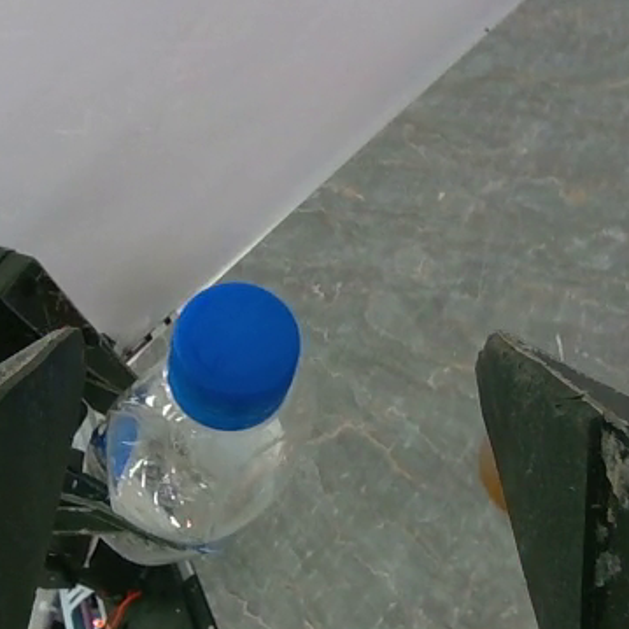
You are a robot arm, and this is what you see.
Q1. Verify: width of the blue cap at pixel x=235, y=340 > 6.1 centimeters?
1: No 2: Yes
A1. 1

